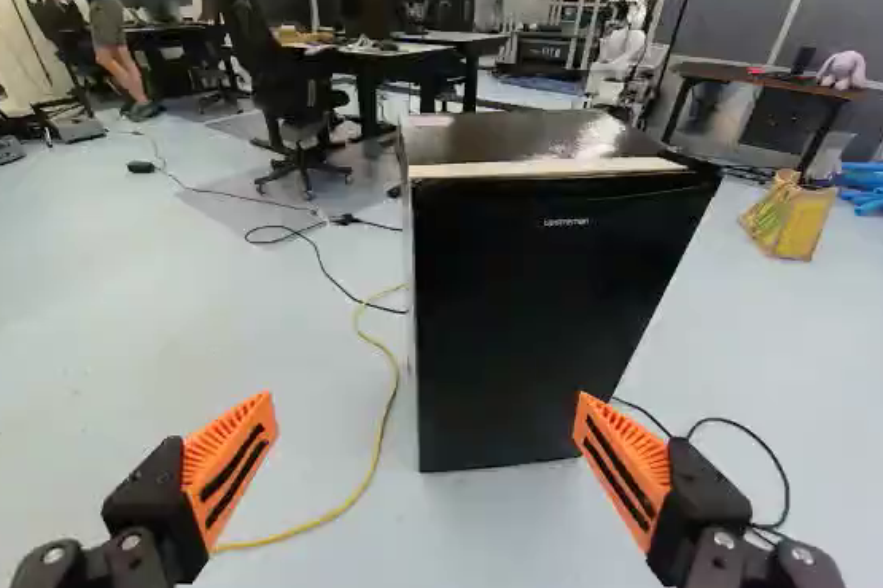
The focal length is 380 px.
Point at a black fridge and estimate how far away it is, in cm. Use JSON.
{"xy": [554, 307], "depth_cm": 69.3}
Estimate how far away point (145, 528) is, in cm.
10.6
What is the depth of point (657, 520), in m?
0.117
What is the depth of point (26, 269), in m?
1.833
